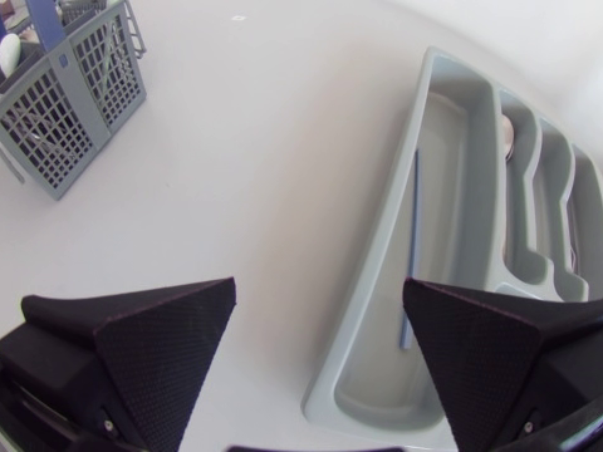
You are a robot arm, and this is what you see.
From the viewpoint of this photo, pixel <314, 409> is 12.8 centimeters away.
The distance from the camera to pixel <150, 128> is 23.0 centimeters.
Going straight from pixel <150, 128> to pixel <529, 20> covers 66.5 centimeters.
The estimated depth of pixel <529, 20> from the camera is 30.8 centimeters.
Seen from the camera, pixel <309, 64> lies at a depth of 29.0 centimeters.
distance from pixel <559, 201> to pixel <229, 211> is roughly 34.1 centimeters
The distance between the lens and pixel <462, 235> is 20.4 centimeters.
